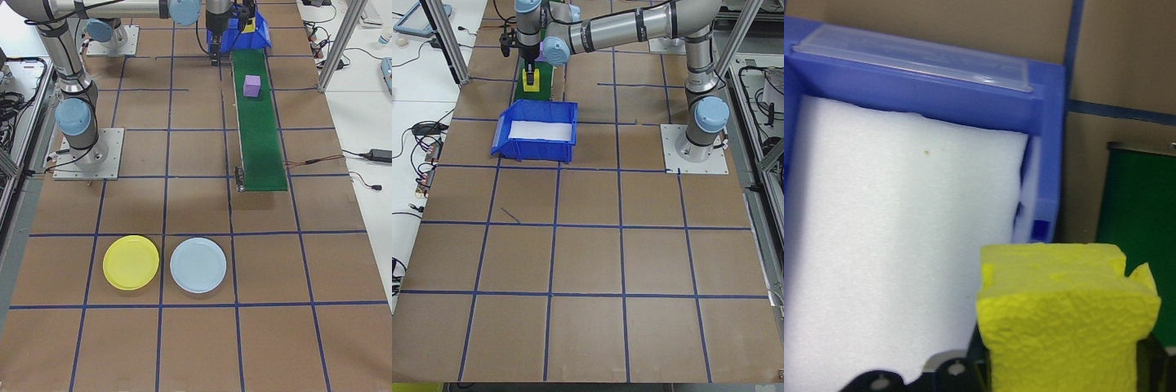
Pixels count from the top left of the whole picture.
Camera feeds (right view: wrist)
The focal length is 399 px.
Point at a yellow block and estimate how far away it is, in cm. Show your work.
Location: (1066, 319)
Opposite edges: (977, 317), (1157, 317)
Apparent size = 1157 - 977 = 180 px
Real size ~ 5.6 cm
Distance = focal length * real size / apparent size = 399 * 5.6 / 180 = 12.4 cm
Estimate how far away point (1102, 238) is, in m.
0.283
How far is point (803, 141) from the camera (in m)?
0.302
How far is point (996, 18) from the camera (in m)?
0.336
